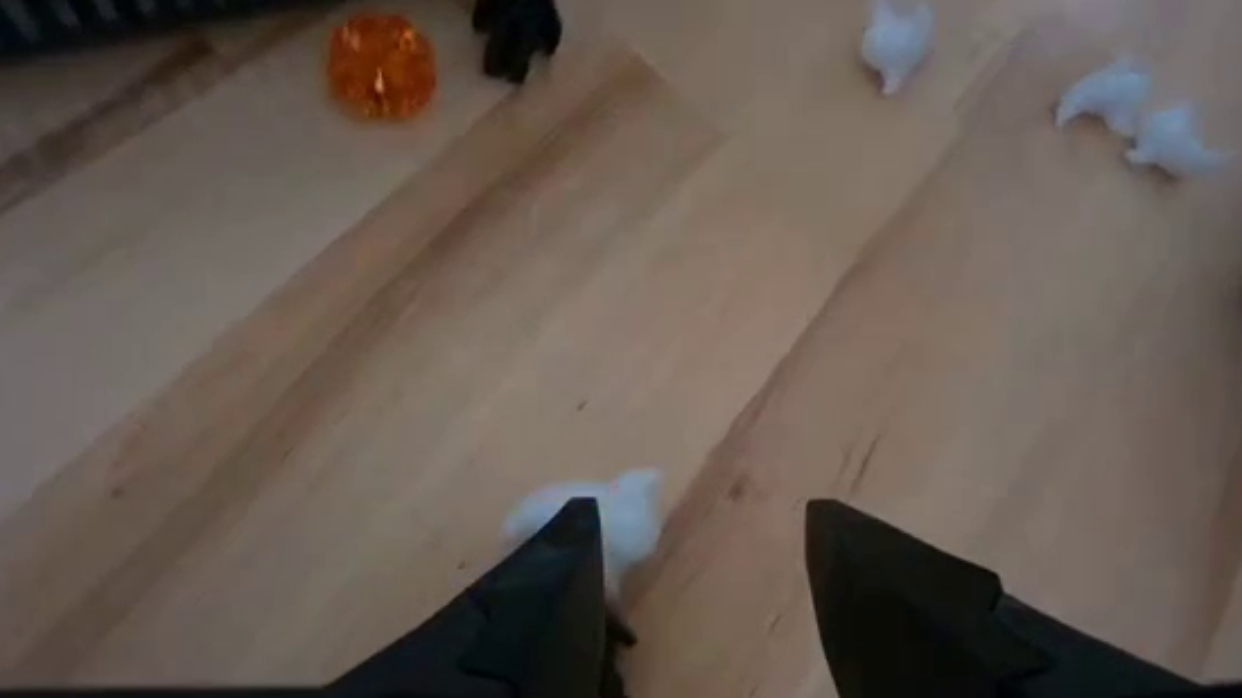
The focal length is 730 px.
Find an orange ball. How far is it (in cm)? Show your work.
Position in the image: (382, 55)
Edges: (328, 66), (434, 66)
Apparent size = 434 - 328 = 106 px
Real size ~ 2.3 cm
Distance from the camera = focal length * real size / apparent size = 730 * 2.3 / 106 = 15.8 cm
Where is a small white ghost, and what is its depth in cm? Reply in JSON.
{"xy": [899, 35], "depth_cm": 21.0}
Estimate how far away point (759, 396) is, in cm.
17.5
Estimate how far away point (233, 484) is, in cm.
13.7
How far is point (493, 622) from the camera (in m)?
0.07
